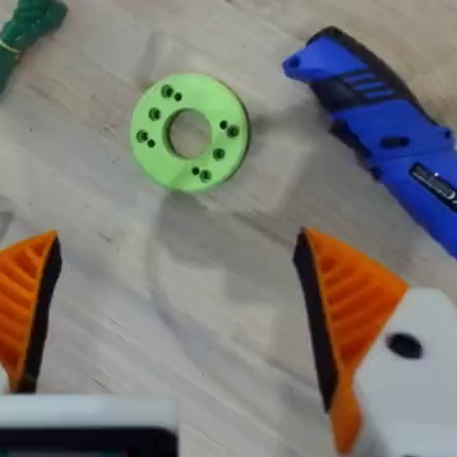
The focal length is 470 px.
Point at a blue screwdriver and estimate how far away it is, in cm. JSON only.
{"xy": [406, 146], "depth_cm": 30.7}
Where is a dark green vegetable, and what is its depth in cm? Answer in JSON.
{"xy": [15, 46], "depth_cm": 36.7}
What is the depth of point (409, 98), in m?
0.309
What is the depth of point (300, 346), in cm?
38.7
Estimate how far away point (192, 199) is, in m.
0.381
